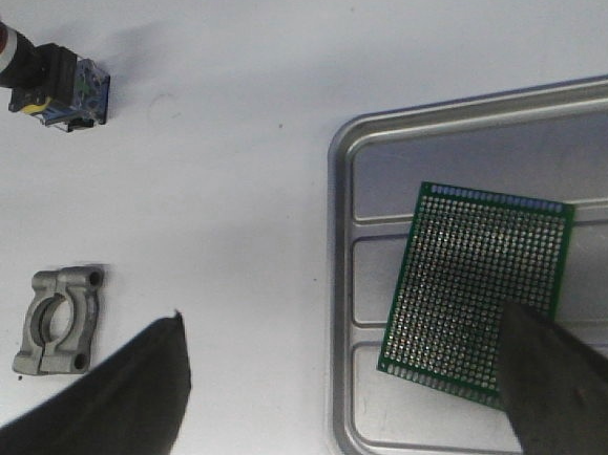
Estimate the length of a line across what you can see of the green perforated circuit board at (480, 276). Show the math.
Physical size ≈ 8.1 cm
Opposite edges: (452, 394), (501, 193)
Size in the image = sqrt((501 - 452)^2 + (394 - 193)^2) = 207 px
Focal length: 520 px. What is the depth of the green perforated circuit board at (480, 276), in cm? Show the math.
Distance = focal length * physical size / size in the image = 520 * 8.1 / 207 = 20.3 cm
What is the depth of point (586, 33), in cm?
22.0
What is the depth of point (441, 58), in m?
0.240
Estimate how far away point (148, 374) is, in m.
0.094
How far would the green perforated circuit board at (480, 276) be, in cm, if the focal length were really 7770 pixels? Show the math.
Distance = focal length * physical size / size in the image = 7770 * 8.1 / 207 = 304.0 cm
